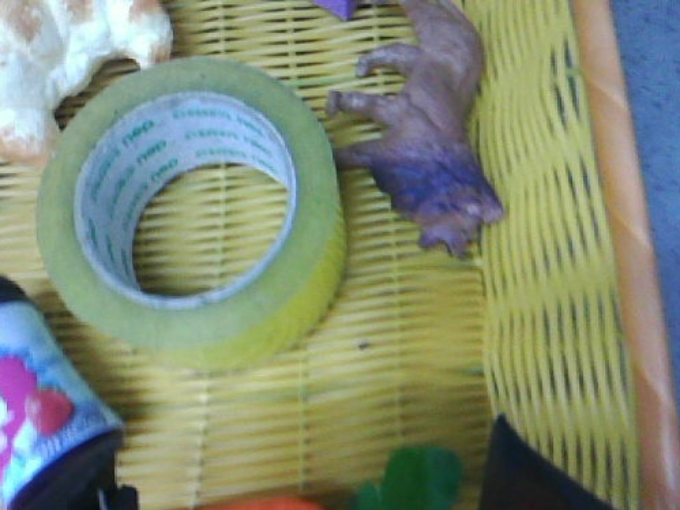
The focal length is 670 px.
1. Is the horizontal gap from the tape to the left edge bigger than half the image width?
no
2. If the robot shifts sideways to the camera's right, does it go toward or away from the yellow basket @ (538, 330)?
toward
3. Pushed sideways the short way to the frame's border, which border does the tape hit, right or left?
left
